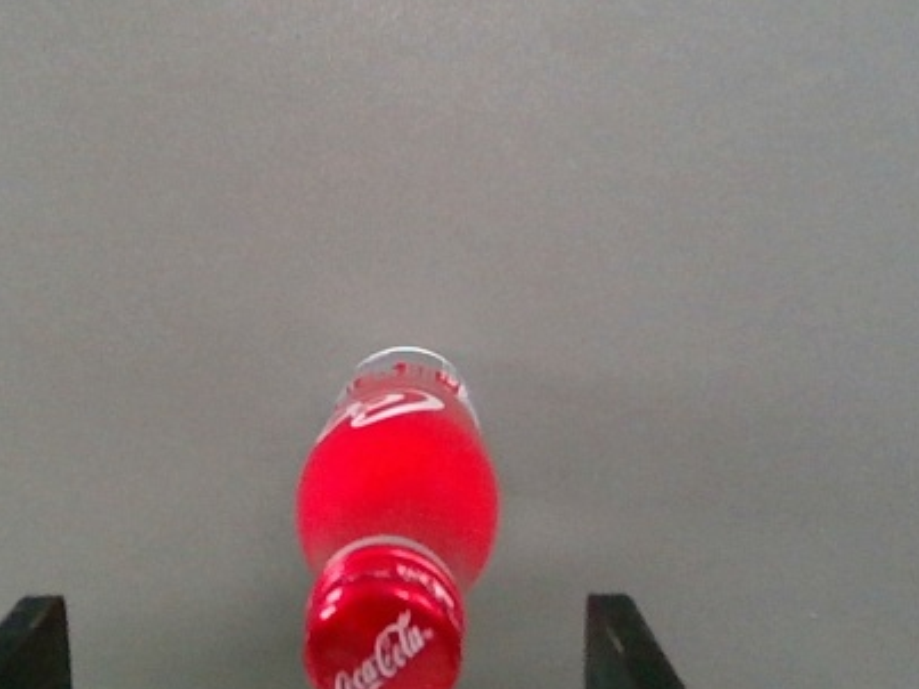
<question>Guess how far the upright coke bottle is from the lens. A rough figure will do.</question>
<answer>About 15 cm.</answer>
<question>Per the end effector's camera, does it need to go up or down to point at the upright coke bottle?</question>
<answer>Up from the camera's view.</answer>
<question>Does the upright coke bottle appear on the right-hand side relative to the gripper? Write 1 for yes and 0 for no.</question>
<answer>1</answer>
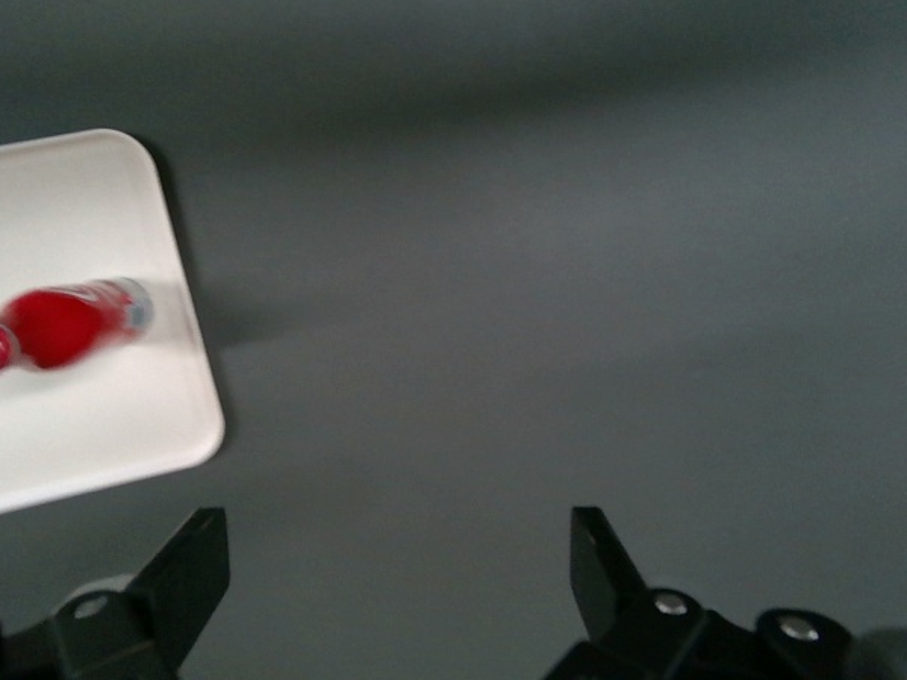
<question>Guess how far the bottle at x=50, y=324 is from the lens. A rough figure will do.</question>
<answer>About 32 cm.</answer>
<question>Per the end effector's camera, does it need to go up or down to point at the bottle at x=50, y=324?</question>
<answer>Up from the camera's view.</answer>
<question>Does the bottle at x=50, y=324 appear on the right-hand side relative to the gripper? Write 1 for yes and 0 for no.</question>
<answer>0</answer>
